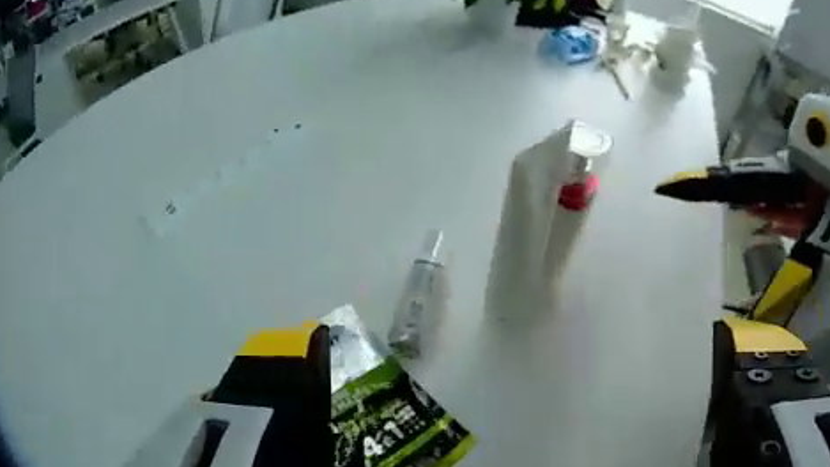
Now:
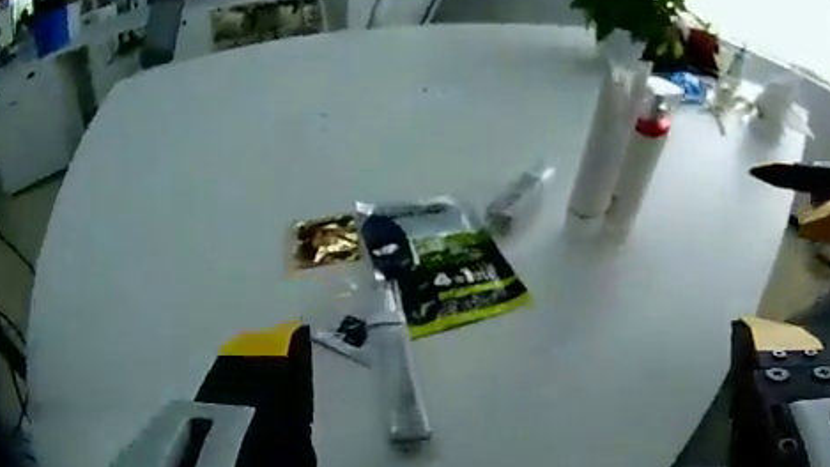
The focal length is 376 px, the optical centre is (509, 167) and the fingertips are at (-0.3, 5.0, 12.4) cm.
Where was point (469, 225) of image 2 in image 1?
[374, 354]
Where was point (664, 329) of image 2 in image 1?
[627, 418]
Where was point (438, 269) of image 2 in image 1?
[361, 435]
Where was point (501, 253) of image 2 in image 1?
[421, 387]
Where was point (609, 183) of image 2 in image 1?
[532, 271]
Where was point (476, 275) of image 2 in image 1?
[405, 427]
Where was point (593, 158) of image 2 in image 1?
[510, 243]
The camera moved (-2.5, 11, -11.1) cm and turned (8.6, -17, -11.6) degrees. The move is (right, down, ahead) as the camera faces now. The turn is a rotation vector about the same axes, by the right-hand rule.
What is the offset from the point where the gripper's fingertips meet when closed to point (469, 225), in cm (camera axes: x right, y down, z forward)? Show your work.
Match in image 1: (374, 354)
Lens distortion: too large to triangulate
Estimated depth: about 36.6 cm
Right of the camera: about -3.9 cm
Down from the camera: about 5.8 cm
From the fingertips = (right, down, depth) - fingertips = (-3.9, 5.8, 36.6) - (-0.3, 5.0, 12.4) = (-3.6, 0.8, 24.2) cm
Between the fingers? no
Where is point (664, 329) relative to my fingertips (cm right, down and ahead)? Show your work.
Match in image 1: (627, 418)
Lens distortion: too large to triangulate
Estimated depth: about 28.4 cm
Right of the camera: about 13.4 cm
Down from the camera: about 14.1 cm
From the fingertips = (right, down, depth) - fingertips = (13.4, 14.1, 28.4) - (-0.3, 5.0, 12.4) = (13.7, 9.1, 16.0) cm
Between the fingers? no
